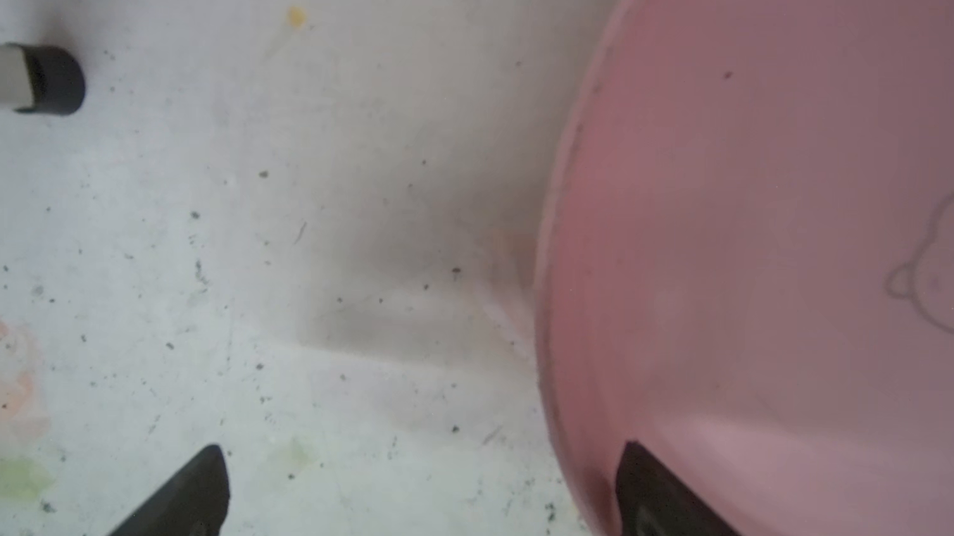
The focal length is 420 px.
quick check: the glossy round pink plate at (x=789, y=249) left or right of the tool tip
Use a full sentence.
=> The glossy round pink plate at (x=789, y=249) lies to the gripper's right.
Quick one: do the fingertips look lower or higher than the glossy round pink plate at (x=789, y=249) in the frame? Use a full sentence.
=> In the frame, the fingertips appear lower than the glossy round pink plate at (x=789, y=249).
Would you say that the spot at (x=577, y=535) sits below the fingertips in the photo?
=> Yes.
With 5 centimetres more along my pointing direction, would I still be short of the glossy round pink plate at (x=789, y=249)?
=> No
